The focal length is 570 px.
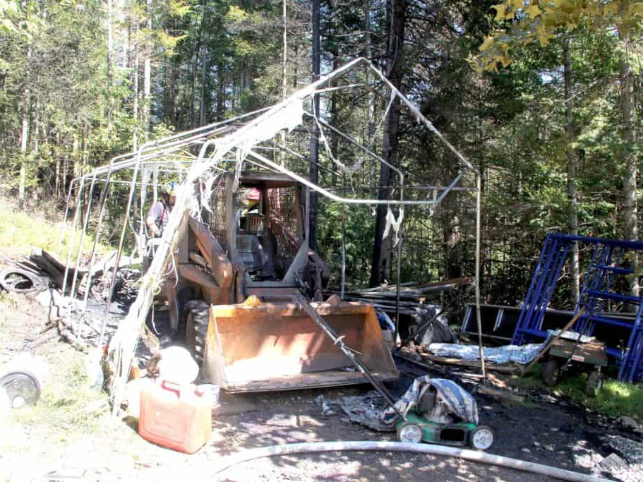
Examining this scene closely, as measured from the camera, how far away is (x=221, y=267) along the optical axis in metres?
7.09

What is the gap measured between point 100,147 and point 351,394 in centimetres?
1650

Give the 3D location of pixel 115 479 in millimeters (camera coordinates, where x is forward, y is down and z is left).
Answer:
(3861, 1614, 1394)

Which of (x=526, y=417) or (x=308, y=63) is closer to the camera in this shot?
(x=526, y=417)

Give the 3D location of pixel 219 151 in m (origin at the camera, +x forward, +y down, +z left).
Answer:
(5.17, -0.81, 0.93)

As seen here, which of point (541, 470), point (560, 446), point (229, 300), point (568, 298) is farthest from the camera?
point (568, 298)

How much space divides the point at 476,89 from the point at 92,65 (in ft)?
46.9

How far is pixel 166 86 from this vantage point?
1340 inches

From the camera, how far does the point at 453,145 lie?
11958mm

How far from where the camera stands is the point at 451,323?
1183 centimetres

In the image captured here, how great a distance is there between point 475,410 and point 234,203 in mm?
3975

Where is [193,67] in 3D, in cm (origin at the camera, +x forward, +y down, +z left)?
(3214, -979, 720)

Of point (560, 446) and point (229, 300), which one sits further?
point (229, 300)

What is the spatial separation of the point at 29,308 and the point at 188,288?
331 centimetres

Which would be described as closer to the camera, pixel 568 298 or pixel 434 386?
pixel 434 386

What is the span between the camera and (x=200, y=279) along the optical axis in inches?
303

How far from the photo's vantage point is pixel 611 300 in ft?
29.0

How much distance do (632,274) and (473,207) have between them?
18.9 ft

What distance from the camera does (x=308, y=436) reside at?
17.5 ft

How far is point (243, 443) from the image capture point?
507cm

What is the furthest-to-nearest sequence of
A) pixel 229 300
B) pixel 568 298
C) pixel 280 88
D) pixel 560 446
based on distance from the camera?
pixel 280 88 → pixel 568 298 → pixel 229 300 → pixel 560 446

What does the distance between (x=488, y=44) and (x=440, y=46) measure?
805cm

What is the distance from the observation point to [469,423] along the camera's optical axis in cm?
512
